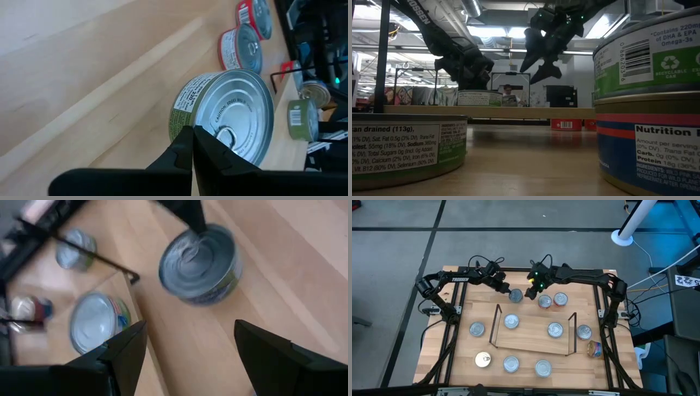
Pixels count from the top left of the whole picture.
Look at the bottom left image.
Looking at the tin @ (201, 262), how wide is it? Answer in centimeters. It's about 8cm across.
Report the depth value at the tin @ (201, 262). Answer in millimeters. Roughly 181mm.
